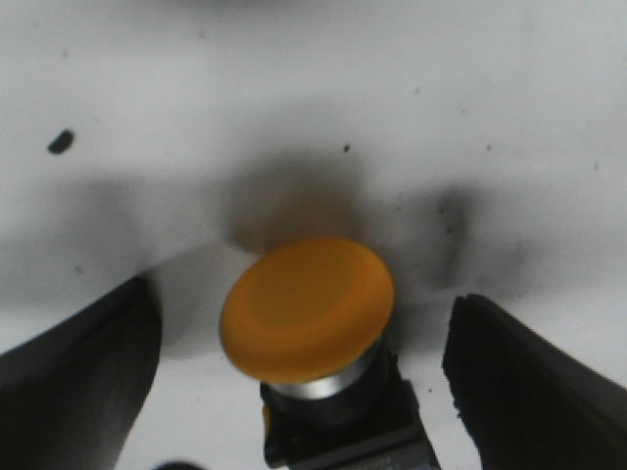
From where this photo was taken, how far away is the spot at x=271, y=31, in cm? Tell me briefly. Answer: Close to 9.6 cm.
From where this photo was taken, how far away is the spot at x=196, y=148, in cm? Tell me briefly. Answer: Close to 10.4 cm.
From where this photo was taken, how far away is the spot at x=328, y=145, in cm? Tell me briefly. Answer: Close to 10.7 cm.
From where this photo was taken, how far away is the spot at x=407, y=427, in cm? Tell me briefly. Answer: Close to 10.8 cm.
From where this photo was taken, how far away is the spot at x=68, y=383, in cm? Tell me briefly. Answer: Close to 7.5 cm.
